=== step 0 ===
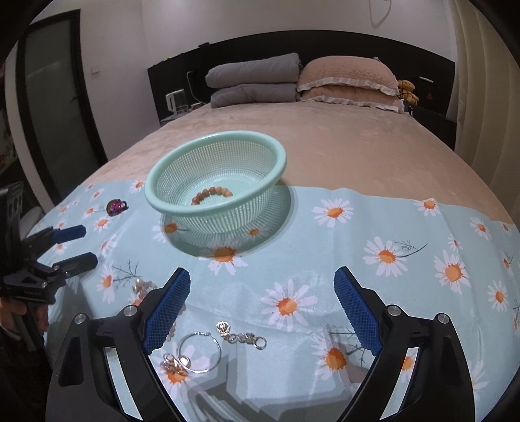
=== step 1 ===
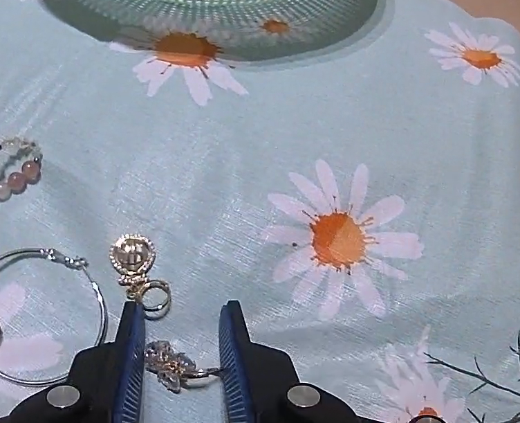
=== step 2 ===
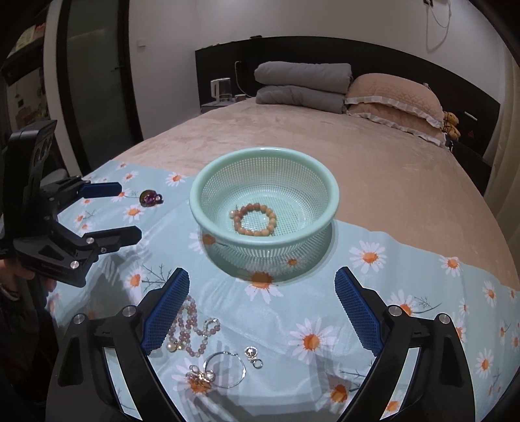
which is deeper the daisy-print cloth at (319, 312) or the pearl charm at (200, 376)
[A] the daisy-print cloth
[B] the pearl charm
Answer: A
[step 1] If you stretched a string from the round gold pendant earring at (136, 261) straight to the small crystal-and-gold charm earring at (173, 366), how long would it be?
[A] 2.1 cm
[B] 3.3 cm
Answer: B
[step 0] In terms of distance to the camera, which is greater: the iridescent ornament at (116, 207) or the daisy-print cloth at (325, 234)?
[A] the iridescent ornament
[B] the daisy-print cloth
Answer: A
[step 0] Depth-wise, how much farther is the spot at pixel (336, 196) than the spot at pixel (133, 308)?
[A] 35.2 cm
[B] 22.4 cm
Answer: B
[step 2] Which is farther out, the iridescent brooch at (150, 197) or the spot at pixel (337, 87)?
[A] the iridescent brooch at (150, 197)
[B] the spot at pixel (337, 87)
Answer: B
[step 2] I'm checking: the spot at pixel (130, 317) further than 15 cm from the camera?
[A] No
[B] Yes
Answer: A
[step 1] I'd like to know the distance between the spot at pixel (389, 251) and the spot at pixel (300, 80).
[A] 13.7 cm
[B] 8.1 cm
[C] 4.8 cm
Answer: B
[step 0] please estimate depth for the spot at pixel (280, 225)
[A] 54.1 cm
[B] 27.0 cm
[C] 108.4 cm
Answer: B
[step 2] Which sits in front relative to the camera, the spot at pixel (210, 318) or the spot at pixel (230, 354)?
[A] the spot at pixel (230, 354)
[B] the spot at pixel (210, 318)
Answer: A
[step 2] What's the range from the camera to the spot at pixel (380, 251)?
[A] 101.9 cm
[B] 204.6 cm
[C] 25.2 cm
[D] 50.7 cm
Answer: C
